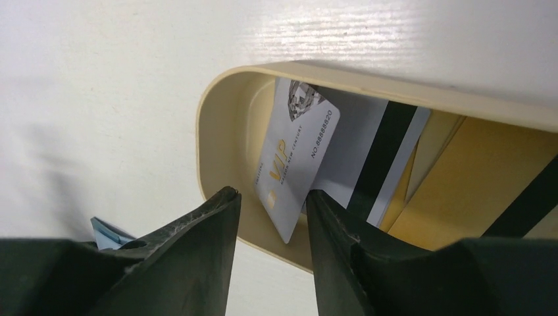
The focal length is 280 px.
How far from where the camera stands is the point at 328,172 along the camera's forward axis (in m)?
0.164

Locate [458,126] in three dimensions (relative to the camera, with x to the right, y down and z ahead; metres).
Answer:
(0.081, -0.014, 0.125)

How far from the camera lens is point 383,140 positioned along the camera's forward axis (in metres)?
0.143

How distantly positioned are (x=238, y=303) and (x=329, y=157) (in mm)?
196

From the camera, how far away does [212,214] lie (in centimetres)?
9.8

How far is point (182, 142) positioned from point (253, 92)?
0.088 m

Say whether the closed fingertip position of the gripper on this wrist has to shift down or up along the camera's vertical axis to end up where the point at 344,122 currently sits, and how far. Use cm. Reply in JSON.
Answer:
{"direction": "up", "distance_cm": 3.6}

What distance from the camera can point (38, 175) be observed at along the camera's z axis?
14.89 inches

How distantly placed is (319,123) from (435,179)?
6.5cm

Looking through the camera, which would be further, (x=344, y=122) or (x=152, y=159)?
(x=152, y=159)

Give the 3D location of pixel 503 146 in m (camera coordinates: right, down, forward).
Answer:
(0.096, -0.004, 0.119)

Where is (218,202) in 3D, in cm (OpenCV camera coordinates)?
(-2.3, 1.8, 11.2)

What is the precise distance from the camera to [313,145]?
13.2cm

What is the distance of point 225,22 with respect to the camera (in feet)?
0.564

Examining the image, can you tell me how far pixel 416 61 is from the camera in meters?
0.134

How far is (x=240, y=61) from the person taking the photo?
17.7 centimetres

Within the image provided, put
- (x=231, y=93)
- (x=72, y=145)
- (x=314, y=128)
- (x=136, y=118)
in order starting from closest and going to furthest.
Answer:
(x=314, y=128), (x=231, y=93), (x=136, y=118), (x=72, y=145)

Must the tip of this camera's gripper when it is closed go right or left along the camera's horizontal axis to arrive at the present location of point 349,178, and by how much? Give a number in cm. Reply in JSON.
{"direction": "right", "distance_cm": 4.3}

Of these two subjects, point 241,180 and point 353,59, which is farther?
point 241,180

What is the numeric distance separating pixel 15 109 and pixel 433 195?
0.447 metres

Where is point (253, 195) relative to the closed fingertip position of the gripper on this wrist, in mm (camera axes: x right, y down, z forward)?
(-13, 8, 41)

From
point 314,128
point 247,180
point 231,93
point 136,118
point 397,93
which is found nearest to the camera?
point 397,93

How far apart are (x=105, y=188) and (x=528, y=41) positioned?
0.361 m

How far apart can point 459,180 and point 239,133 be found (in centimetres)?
12.5

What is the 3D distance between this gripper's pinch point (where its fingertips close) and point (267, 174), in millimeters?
22

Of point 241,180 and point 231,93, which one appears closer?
point 231,93

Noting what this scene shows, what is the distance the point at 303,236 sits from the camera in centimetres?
17.0
